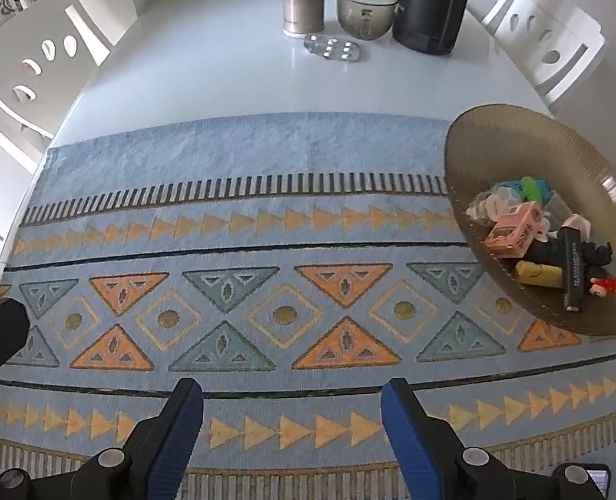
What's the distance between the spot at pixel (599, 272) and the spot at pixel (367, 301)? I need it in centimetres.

24.1 cm

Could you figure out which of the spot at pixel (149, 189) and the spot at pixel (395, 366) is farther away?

the spot at pixel (149, 189)

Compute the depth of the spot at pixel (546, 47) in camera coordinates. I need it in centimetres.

56.4 cm

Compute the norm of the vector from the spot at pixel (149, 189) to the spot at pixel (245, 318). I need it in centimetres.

18.4 cm

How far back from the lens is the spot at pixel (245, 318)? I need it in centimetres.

28.8 cm

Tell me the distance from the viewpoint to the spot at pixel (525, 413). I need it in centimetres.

24.5 cm

